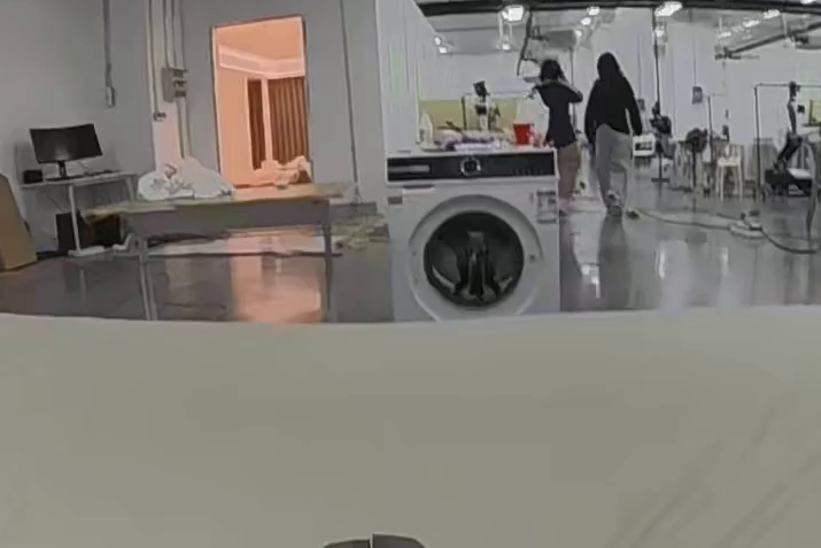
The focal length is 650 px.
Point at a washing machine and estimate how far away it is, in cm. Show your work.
Location: (472, 226)
Opposite edges: (389, 237), (557, 231)
Apparent span = √((557 − 389)² + (237 − 231)²) = 168 px
True span ≈ 58.6 cm
Depth = focal length × true span / apparent span = 650 × 58.6 / 168 = 226.7 cm
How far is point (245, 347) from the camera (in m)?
1.098
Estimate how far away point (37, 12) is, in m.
5.891
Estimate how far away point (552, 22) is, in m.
8.255
